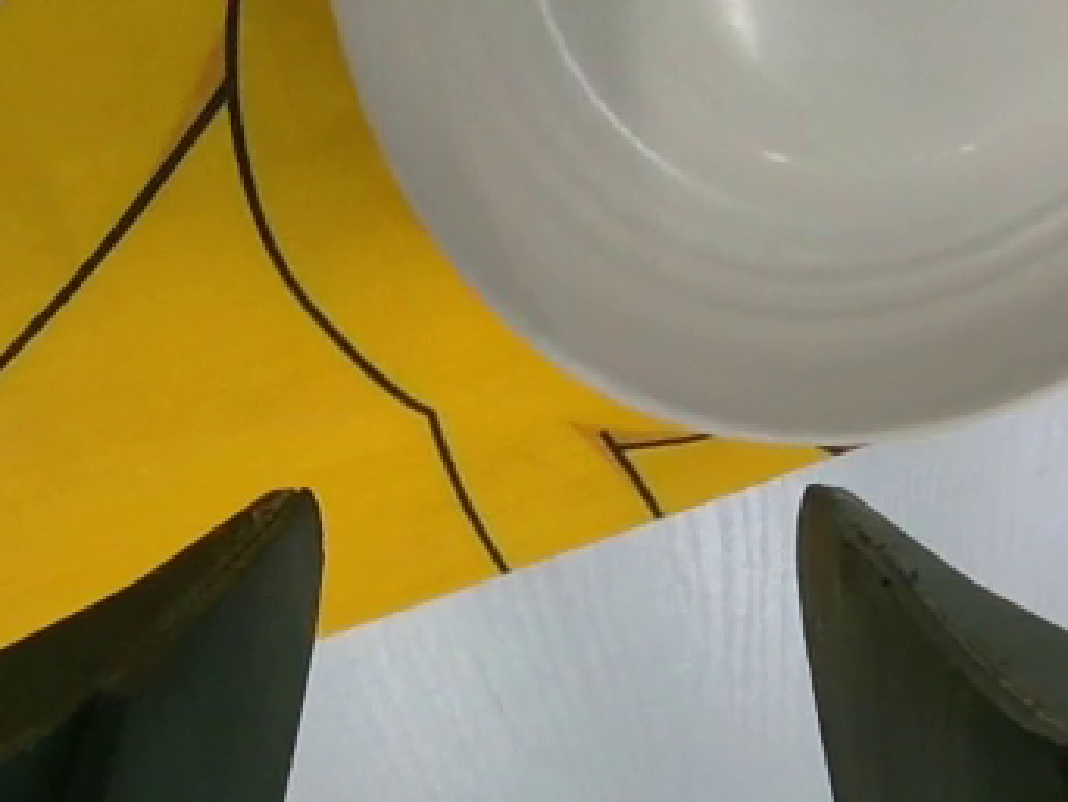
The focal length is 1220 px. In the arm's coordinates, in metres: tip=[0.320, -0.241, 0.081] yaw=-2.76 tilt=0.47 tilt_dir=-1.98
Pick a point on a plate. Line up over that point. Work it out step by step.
Plate: at (860, 10)
Spot straight below the gripper: (428, 292)
Gap right in the image ≈ 0.071 m
Gap up in the image ≈ 0.040 m
Image right, in the arm's axes = (cos(yaw), sin(yaw)) = (cos(-2.76), sin(-2.76)) = (-0.928, -0.372)
Image up, in the arm's axes = (-sin(yaw), cos(yaw)) = (0.372, -0.928)
Move = gap right × image right + gap up × image up = 0.071 × (-0.928, -0.372) + 0.040 × (0.372, -0.928) = (-0.051, -0.064) m
New position = tip + move = (0.320, -0.241) + (-0.051, -0.064) = (0.269, -0.305) m
Distance to move = √((-0.051)² + (-0.064)²) = 0.082 m
Lined up already (within 0.02 m)? 0.082 ≥ 0.02, so no
